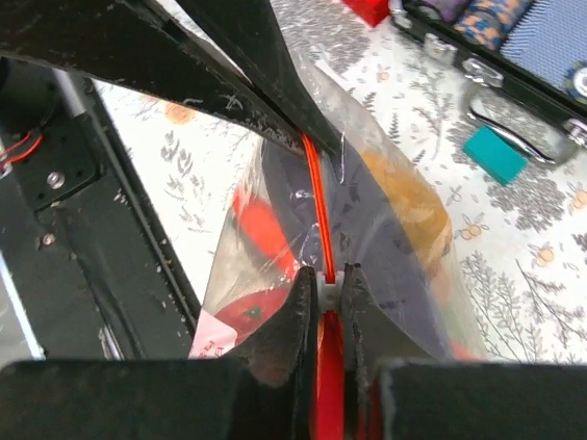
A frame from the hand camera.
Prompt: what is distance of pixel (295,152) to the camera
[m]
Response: 0.159 m.

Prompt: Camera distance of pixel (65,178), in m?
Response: 0.431 m.

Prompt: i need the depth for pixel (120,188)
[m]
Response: 0.427 m.

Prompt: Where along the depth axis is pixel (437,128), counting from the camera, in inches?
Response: 15.4 in.

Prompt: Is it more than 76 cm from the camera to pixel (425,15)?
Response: No.

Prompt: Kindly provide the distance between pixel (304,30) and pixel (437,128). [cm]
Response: 16.1 cm.

